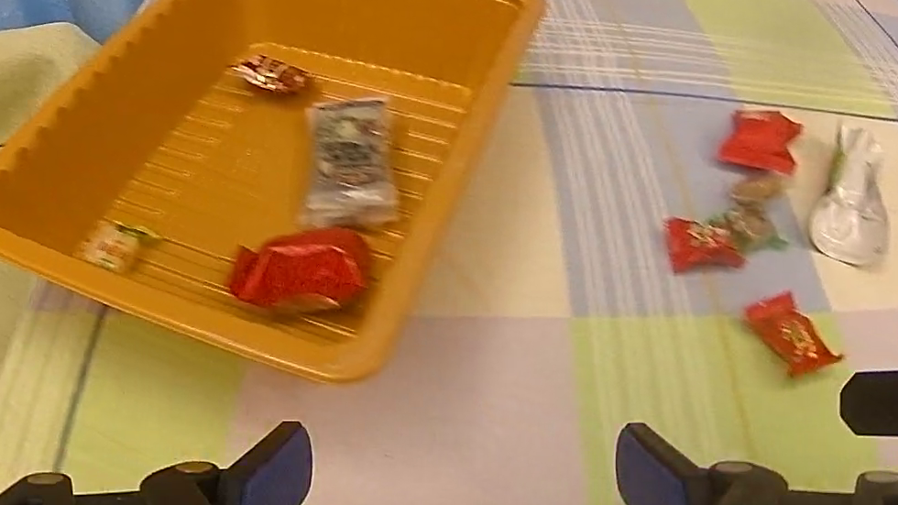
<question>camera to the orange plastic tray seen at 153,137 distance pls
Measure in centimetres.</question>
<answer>36 centimetres.</answer>
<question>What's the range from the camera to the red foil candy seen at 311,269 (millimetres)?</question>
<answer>285 millimetres.</answer>
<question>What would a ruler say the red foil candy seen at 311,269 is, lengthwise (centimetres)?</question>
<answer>6 centimetres.</answer>
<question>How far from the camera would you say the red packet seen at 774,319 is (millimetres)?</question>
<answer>312 millimetres.</answer>
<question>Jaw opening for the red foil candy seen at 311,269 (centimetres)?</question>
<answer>3 centimetres.</answer>
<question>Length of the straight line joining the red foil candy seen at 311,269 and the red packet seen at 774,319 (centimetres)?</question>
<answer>22 centimetres.</answer>
